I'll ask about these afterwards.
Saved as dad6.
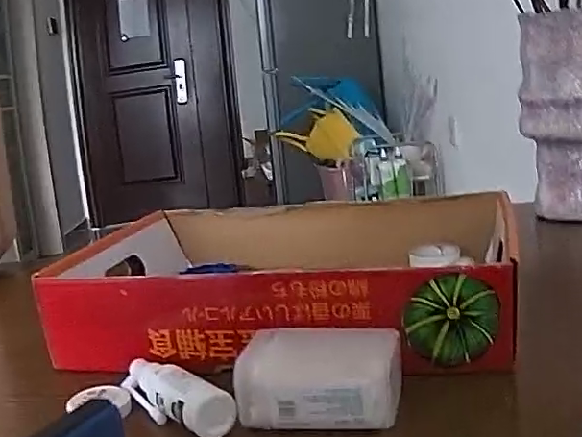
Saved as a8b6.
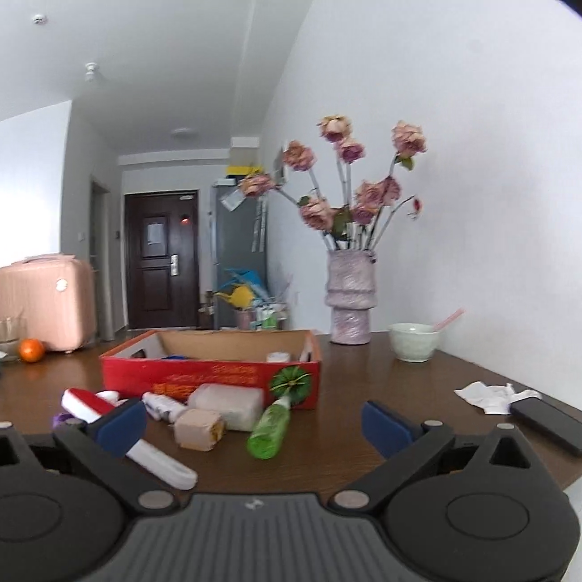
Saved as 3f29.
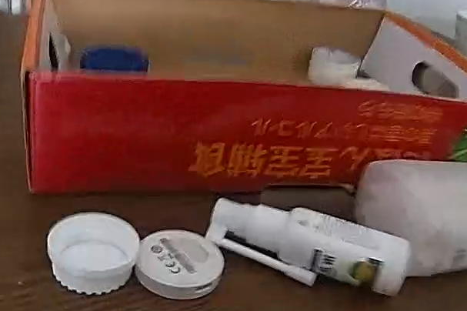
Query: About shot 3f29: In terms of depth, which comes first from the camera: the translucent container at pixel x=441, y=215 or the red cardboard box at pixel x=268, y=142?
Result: the translucent container
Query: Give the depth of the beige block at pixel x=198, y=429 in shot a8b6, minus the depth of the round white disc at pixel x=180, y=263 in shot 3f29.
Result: 0.088 metres
